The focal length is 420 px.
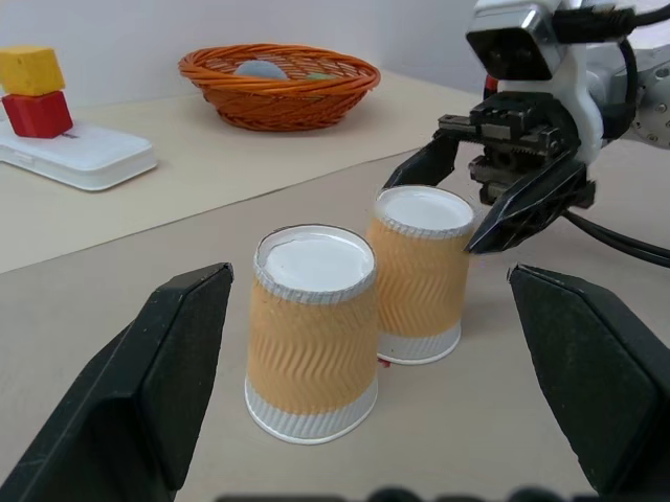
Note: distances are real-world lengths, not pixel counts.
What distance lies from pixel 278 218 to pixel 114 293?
0.148m

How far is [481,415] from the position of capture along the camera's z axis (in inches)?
8.42

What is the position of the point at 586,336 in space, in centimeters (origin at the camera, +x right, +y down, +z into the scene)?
(4.6, 1.5, 7.4)

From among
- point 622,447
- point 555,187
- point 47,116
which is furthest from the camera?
point 47,116

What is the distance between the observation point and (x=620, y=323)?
0.227 ft

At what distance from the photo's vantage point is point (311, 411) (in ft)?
0.646

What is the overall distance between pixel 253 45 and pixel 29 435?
0.659 meters

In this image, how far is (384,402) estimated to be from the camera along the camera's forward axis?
219 mm

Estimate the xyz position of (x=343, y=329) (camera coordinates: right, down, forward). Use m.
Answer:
(0.004, 0.033, 0.179)

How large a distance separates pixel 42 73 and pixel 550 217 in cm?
48.8

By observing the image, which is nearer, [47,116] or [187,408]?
[187,408]

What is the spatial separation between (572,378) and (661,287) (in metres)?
0.300

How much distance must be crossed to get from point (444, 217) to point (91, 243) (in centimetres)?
27.7

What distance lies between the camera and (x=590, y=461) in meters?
0.071

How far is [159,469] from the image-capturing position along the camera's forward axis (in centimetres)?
6.6

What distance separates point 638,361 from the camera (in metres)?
0.063

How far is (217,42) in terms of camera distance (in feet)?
2.246

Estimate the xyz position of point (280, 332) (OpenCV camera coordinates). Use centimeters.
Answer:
(-2.3, 3.4, 17.6)

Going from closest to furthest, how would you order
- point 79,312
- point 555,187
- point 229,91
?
point 555,187, point 79,312, point 229,91

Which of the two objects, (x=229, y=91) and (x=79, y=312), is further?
(x=229, y=91)

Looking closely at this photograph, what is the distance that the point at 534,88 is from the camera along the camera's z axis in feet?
0.777

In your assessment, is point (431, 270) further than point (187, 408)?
Yes

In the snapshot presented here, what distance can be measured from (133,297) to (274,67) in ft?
1.387
